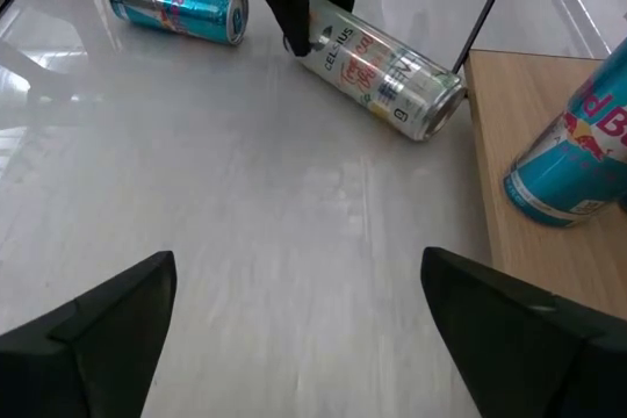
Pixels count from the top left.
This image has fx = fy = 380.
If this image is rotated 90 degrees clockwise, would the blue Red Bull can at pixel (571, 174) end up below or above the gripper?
below

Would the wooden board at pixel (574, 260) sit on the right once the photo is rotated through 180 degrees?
no

